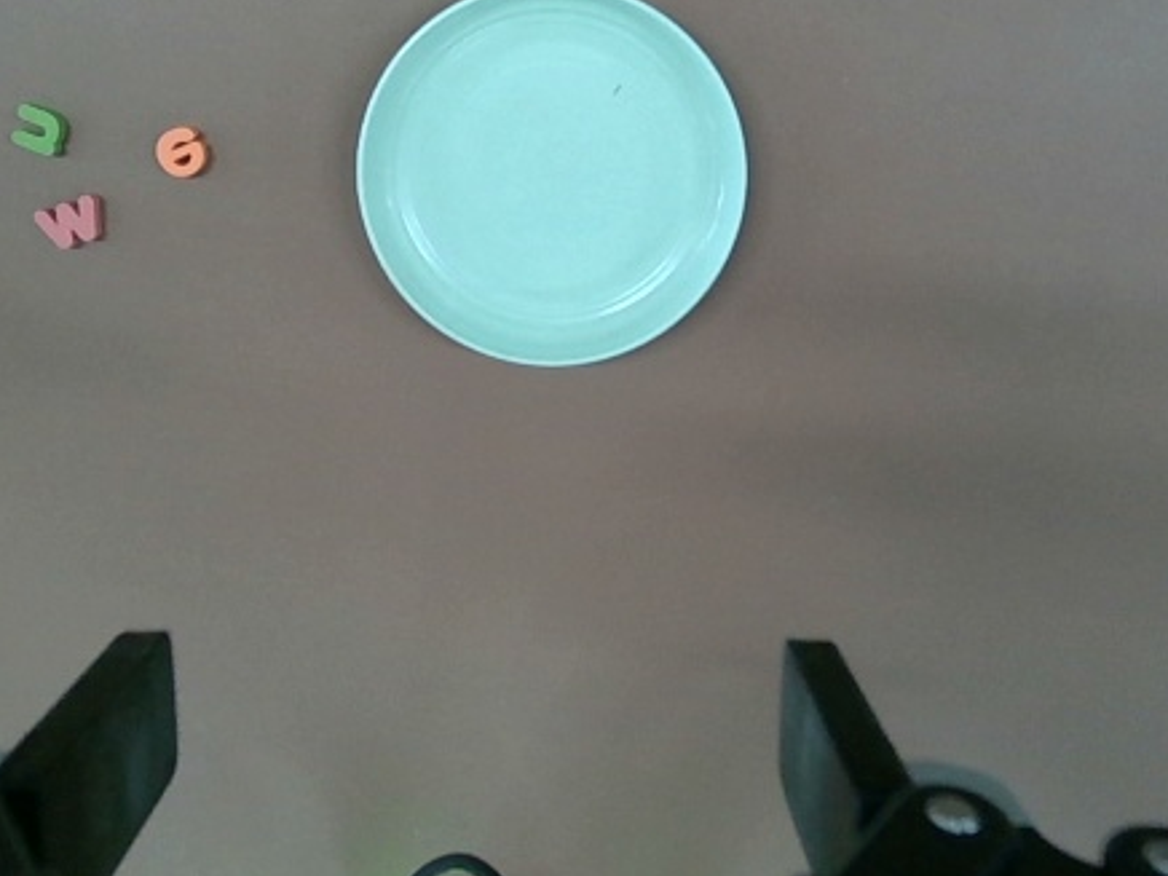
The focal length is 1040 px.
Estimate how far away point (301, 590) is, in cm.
62.3
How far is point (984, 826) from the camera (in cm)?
10.1
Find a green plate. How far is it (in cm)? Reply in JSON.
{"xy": [550, 170], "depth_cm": 54.9}
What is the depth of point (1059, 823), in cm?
63.8
